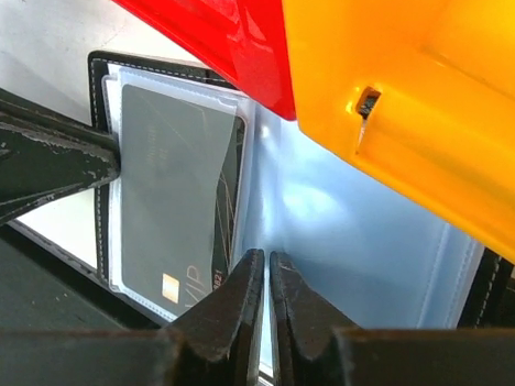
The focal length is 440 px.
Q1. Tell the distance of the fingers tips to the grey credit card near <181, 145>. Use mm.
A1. 49

